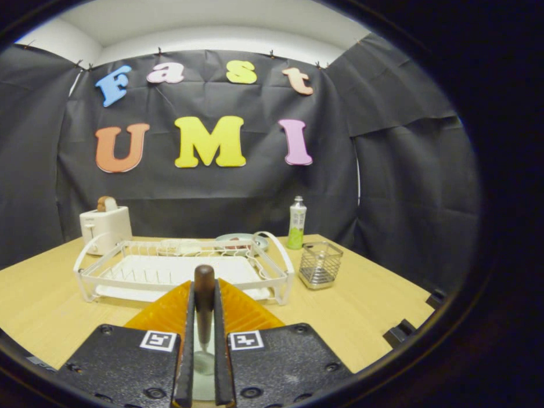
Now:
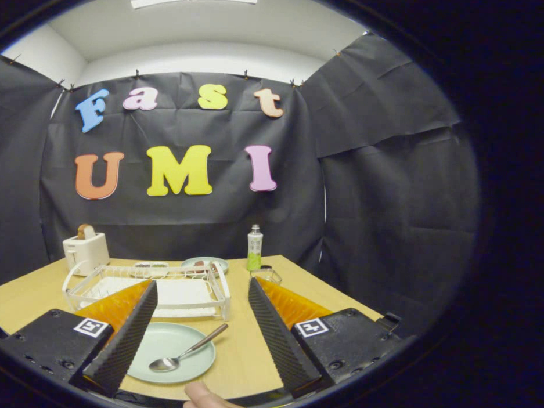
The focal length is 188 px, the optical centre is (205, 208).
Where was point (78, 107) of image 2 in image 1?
[99, 83]
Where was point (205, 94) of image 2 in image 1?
[233, 69]
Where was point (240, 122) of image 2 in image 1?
[271, 96]
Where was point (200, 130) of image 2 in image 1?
[230, 102]
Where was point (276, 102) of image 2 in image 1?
[305, 80]
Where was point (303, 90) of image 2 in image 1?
[330, 72]
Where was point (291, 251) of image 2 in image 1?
[326, 231]
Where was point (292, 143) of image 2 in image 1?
[324, 121]
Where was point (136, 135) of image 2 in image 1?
[162, 107]
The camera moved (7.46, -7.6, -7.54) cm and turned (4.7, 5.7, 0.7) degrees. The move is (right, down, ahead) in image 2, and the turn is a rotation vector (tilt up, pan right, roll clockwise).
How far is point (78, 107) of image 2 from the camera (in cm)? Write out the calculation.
In image 1: (99, 83)
Lens distortion: too large to triangulate
Depth by eye ≈ 88.5 cm
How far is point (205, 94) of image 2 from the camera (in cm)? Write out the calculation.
In image 1: (233, 69)
Lens distortion: too large to triangulate
Depth by eye ≈ 99.7 cm
